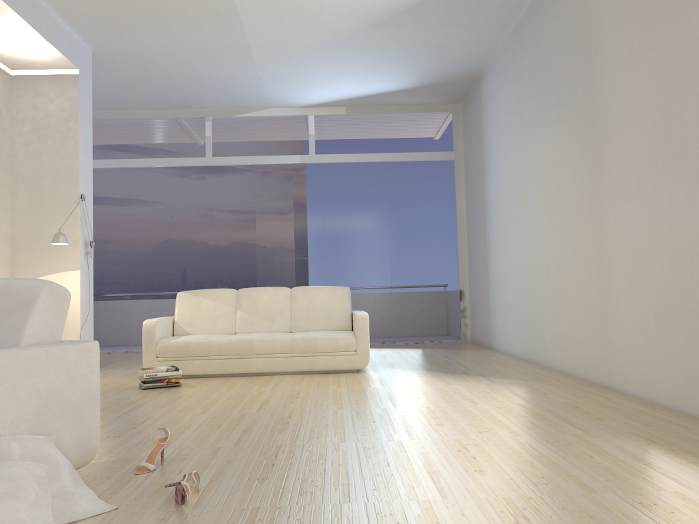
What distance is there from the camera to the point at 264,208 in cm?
902

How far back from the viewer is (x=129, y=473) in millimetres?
2608

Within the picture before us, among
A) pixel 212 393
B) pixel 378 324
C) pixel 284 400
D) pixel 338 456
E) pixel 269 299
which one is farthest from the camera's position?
pixel 378 324

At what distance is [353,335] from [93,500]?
3.77 m

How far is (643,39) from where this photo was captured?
3.84 m

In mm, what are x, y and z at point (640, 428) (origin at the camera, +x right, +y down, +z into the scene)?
(1521, 872, 3162)

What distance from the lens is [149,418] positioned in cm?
383

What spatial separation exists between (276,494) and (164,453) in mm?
910

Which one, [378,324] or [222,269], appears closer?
[378,324]

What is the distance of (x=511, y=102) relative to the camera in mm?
6637

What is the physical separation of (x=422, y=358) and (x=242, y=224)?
912cm

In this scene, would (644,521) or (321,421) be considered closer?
(644,521)

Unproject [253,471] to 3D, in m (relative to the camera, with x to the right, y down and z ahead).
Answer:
(-0.41, 0.90, 2.58)

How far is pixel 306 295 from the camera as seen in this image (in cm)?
645

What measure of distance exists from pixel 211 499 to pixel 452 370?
381 cm

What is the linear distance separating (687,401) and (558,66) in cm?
309

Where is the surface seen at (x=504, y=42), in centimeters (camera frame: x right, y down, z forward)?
(175, -248, 683)

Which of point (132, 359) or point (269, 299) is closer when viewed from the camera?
point (269, 299)

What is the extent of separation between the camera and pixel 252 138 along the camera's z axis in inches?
410

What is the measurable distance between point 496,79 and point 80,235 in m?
5.02

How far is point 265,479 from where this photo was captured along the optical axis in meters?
2.47

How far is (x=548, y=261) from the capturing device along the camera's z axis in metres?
5.64

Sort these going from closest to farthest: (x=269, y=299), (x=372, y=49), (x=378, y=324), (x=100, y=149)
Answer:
1. (x=269, y=299)
2. (x=372, y=49)
3. (x=378, y=324)
4. (x=100, y=149)
